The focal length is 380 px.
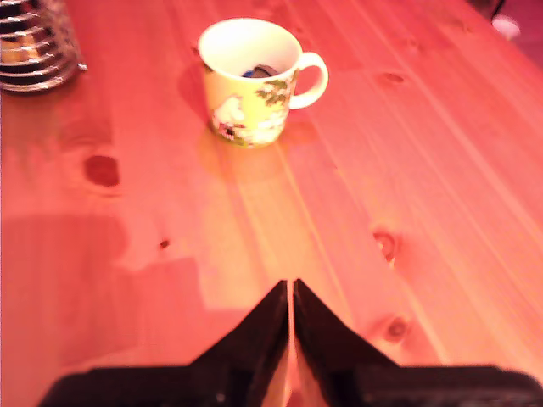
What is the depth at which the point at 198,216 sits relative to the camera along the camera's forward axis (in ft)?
0.990

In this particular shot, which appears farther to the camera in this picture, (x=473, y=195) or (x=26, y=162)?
(x=473, y=195)

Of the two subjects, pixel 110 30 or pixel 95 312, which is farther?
pixel 110 30

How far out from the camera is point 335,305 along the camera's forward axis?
27.0cm

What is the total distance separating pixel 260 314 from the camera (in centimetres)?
10.2

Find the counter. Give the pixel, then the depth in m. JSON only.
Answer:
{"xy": [425, 212], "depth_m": 0.327}

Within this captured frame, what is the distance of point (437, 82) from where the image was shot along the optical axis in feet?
1.432

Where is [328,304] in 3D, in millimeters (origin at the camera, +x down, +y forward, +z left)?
(69, 270, -38)

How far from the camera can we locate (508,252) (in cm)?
31.1

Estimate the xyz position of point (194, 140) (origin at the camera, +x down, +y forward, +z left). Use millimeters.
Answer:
(-60, 349, 72)

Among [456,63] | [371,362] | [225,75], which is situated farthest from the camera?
[456,63]

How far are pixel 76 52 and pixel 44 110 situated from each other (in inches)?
2.66

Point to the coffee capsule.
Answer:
(259, 72)

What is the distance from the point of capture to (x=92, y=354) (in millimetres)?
236

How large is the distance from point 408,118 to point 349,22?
181mm

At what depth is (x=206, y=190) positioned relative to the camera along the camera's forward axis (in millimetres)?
317

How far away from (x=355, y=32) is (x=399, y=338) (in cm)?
38.0

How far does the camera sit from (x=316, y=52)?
44.9 cm

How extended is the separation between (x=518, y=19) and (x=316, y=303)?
2735mm
